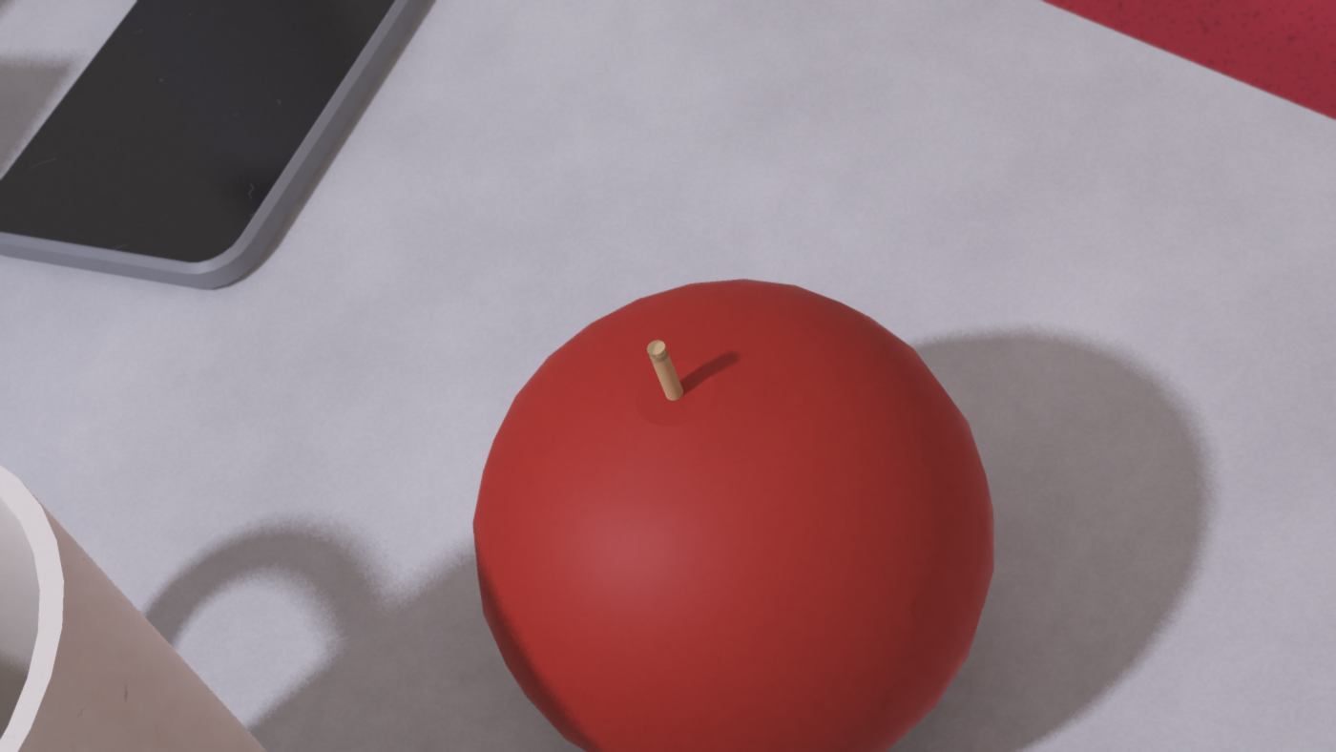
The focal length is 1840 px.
Looking at this photo, what's the depth of the spot at pixel (551, 738)? -> Depth: 30.9 centimeters.
Can you tell how far the spot at pixel (979, 443) is from the camera? -> Close to 32.4 centimeters.
What's the distance to the spot at pixel (599, 323) from the camera position? -> About 27.4 centimeters.
What is the distance between the camera and the spot at pixel (1304, 731)? -> Maybe 27.7 centimeters.
the depth at the spot at pixel (798, 732)? -> About 25.1 centimeters from the camera.
So how far away from us is the spot at pixel (820, 351) in this picture? -> Somewhere near 25.8 centimeters.
The spot at pixel (982, 570) — depth? -> It's 26.5 centimeters away.
